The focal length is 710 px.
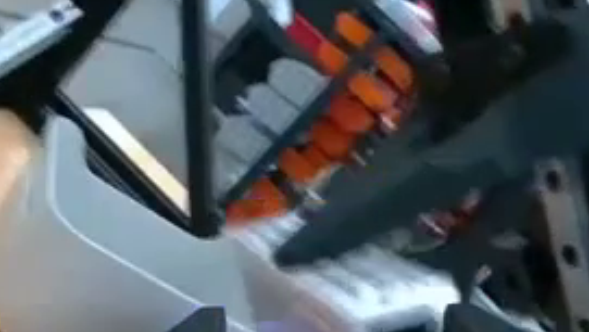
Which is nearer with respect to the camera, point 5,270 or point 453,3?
point 453,3

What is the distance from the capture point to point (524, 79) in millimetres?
158

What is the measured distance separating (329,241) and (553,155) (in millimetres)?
54

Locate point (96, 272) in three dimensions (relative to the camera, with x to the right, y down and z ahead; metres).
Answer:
(-0.103, 0.055, 0.358)

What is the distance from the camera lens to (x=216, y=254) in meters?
0.531

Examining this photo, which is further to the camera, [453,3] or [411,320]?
[453,3]

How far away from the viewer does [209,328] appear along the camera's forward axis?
0.304 feet

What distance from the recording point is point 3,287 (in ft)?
1.201

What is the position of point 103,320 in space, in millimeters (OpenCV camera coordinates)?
(-105, 85, 376)

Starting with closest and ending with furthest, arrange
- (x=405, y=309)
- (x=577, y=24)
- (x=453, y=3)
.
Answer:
1. (x=405, y=309)
2. (x=577, y=24)
3. (x=453, y=3)

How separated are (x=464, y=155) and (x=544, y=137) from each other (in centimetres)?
1.8

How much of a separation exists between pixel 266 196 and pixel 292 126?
0.284 metres

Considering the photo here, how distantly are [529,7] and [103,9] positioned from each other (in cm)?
47.6

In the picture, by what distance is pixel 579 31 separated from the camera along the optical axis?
151 mm

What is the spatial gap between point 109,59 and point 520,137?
3899 mm

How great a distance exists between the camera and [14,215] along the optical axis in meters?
0.398

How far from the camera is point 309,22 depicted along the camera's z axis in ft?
12.469

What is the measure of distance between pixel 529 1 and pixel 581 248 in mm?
62

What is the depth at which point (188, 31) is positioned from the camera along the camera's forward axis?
1.912 feet

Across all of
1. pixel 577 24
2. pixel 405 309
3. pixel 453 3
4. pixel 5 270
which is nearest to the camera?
pixel 405 309

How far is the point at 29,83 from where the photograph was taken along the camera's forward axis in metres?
0.600

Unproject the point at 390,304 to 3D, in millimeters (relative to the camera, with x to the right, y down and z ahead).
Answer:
(17, 25, 123)
